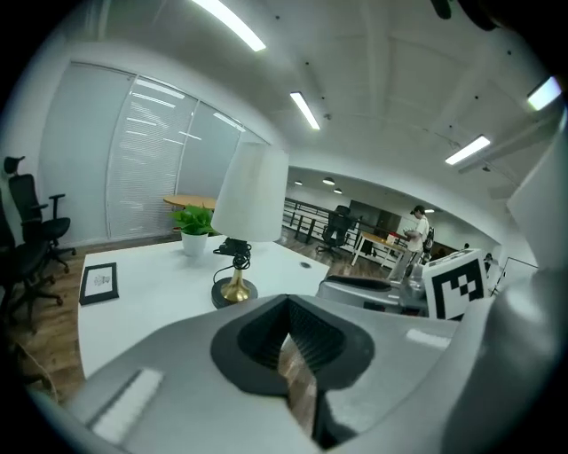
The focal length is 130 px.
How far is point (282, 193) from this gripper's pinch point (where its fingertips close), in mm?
186

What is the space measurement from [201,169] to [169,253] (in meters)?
2.25

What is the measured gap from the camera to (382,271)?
2.82 meters

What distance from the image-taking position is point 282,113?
2778mm

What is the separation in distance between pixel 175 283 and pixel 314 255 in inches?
105.53

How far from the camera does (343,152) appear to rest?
307.6 centimetres

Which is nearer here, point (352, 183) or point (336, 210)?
point (336, 210)

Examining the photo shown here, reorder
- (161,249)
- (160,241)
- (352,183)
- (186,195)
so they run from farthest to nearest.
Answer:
(352,183) → (186,195) → (160,241) → (161,249)

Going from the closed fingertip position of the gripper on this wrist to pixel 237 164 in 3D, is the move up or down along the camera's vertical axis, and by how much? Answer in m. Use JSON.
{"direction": "up", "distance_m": 0.167}

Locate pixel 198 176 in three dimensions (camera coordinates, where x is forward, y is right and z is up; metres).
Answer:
(2.051, -1.536, 0.927)

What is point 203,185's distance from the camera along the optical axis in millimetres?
2200

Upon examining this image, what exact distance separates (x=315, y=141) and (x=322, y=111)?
0.86m

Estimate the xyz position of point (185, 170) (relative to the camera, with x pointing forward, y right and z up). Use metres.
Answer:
(1.833, -1.646, 0.957)

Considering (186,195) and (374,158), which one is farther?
(374,158)

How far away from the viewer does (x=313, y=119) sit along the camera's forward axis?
224.0 cm

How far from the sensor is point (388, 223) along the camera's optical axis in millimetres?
3660

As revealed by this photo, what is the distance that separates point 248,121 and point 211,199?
189.2 cm

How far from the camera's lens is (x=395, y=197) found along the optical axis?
3396 mm

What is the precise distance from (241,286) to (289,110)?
12.319 feet

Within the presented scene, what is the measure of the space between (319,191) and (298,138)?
187.7 centimetres

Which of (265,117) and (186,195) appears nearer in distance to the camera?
(186,195)

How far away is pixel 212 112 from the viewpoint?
5.695 feet

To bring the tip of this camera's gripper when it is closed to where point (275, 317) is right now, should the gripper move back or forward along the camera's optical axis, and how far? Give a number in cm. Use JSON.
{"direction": "back", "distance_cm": 2.4}

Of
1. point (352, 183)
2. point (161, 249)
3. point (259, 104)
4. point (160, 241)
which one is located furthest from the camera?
point (352, 183)

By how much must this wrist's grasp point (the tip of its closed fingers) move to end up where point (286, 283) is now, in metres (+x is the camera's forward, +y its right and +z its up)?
(0.359, -0.003, -0.149)

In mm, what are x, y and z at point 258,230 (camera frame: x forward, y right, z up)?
(231, -46, -4)

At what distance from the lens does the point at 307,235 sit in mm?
3495
